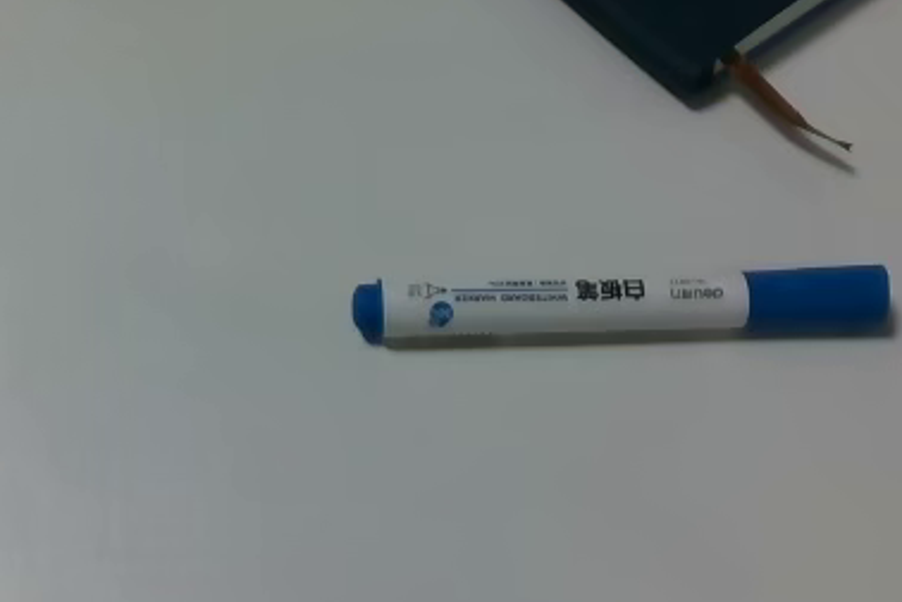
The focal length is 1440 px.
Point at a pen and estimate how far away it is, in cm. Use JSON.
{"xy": [807, 302], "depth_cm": 38.6}
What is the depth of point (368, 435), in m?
0.375
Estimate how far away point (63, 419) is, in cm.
37.8
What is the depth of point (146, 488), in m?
0.367
